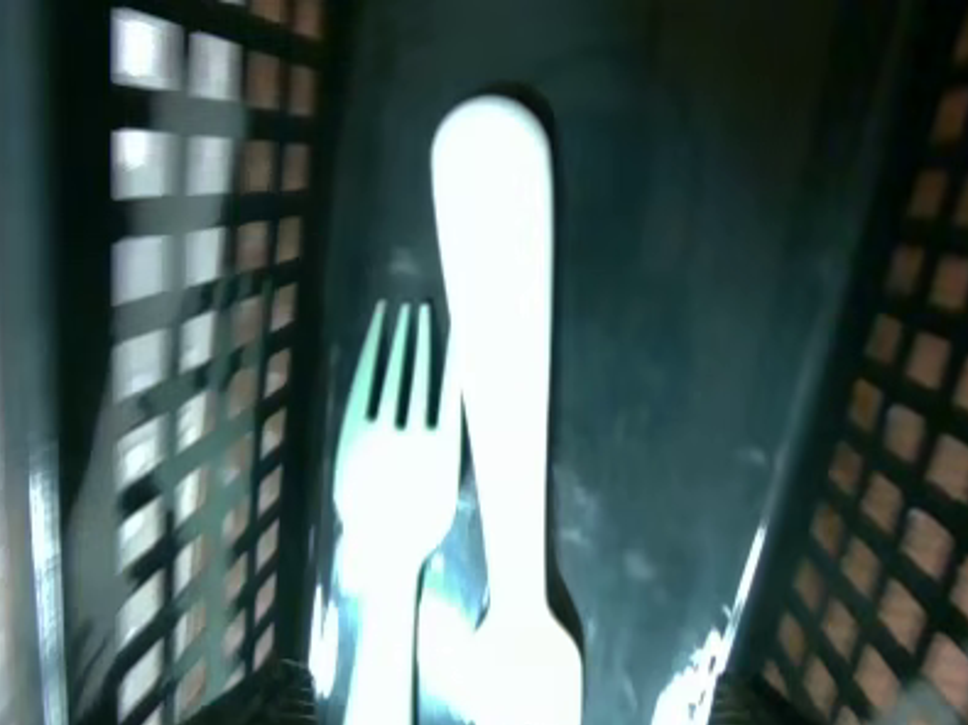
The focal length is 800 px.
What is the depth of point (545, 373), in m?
0.155
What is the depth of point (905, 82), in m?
0.142
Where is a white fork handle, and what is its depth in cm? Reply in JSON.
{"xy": [491, 143], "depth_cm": 14.4}
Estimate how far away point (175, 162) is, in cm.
10.1
